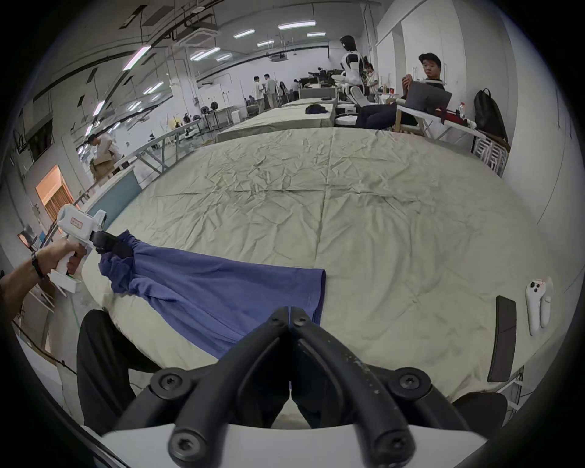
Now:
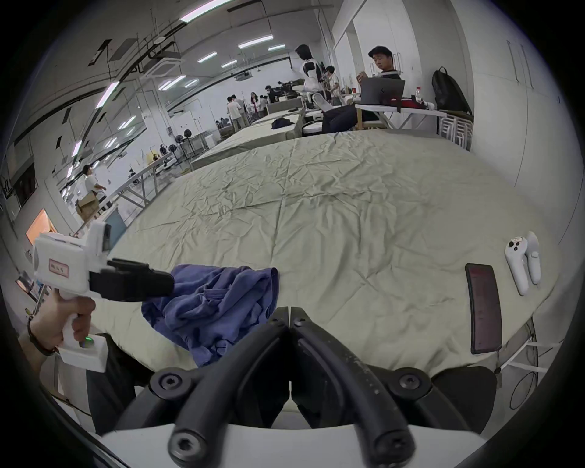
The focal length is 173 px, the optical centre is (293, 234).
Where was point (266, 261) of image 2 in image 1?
[309, 259]
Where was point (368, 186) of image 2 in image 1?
[417, 196]
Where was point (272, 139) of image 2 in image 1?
[306, 123]
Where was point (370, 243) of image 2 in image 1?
[421, 258]
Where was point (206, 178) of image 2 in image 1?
[234, 151]
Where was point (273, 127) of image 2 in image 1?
[307, 112]
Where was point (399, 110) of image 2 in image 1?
[443, 121]
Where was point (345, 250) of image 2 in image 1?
[397, 261]
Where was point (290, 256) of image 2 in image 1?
[338, 257]
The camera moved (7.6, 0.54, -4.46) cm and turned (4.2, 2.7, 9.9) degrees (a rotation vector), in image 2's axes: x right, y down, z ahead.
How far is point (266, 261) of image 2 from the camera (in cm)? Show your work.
Match in image 1: (309, 259)
Lens distortion: small
Without the rotation = (309, 259) rotated by (-4.2, -2.7, -9.9) degrees = (306, 269)
Disparity in x = 306 − 266 = 40 px
Pixels from centre = 306 − 293 = 13 px
Depth = (focal length × move right − pixels from centre × move ahead) / disparity = (173 × 7.6 − 13 × (-4.46)) / 40 = (1314.8 − (-57.98)) / 40 = 1372.78 / 40 = 34.3 cm
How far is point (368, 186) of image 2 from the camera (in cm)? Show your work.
Match in image 1: (417, 196)
Lens distortion: too large to triangulate
Depth by eye ≈ 43.4 cm
